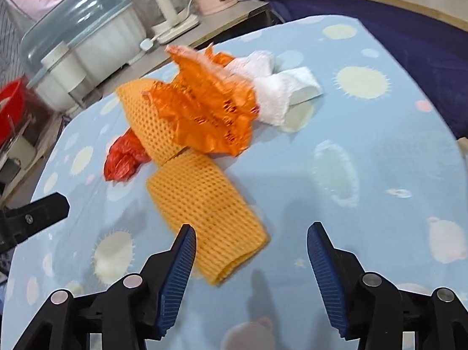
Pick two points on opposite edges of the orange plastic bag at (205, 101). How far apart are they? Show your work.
Real size ≈ 7.9 cm
Endpoints: (187, 146), (220, 65)
Apparent size = √((220 − 187)² + (146 − 65)²) = 87 px
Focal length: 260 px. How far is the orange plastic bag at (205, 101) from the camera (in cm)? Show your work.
Distance = focal length × real size ÷ apparent size = 260 × 7.9 ÷ 87 = 23.6 cm
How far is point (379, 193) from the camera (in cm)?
19.1
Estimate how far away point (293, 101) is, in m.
0.27
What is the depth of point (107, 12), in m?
0.56
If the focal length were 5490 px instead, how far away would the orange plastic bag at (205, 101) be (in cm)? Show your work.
Distance = focal length × real size ÷ apparent size = 5490 × 7.9 ÷ 87 = 498.5 cm
